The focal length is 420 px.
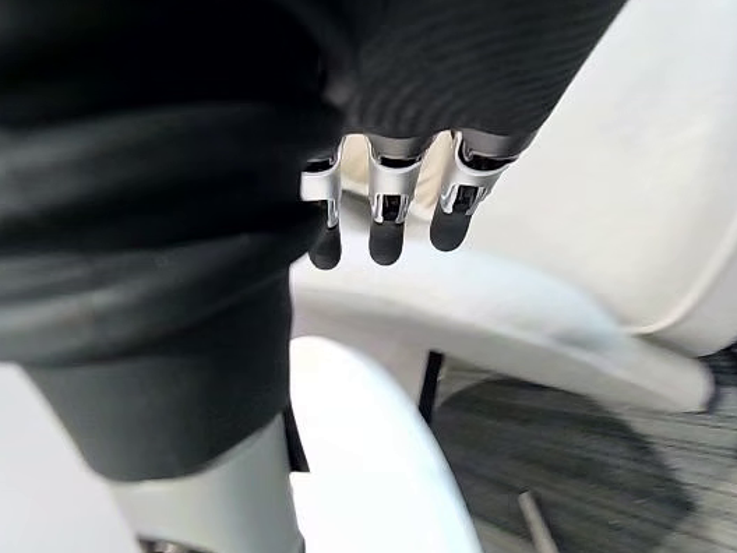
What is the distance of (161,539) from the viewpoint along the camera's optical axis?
0.066m

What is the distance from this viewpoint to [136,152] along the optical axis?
0.141 ft

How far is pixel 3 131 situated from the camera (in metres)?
0.039

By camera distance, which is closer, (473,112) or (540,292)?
(473,112)

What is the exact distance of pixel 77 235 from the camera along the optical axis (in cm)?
4.5

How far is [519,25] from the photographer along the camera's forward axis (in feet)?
0.215

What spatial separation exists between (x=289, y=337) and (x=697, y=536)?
0.710 metres

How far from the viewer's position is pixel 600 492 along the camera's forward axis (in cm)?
64.7

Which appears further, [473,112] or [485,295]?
[485,295]

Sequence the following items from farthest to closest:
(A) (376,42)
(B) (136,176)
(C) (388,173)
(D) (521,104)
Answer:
(C) (388,173) → (D) (521,104) → (A) (376,42) → (B) (136,176)

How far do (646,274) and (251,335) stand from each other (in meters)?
0.354

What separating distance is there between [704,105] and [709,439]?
462mm

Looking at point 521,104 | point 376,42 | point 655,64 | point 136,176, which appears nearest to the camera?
point 136,176

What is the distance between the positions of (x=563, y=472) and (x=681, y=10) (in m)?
0.650

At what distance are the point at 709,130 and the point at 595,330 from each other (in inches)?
6.51

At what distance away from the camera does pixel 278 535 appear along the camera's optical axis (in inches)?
3.02

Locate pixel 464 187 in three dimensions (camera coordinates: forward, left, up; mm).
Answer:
(148, -33, 31)

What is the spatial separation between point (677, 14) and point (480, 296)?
0.270m

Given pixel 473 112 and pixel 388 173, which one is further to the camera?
pixel 388 173

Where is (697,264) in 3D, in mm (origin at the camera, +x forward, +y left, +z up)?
(321, -243, 9)

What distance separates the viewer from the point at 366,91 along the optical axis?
0.261ft

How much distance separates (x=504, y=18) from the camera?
6.3 centimetres

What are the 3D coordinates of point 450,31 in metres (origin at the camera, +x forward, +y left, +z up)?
(0.066, -0.012, 0.037)
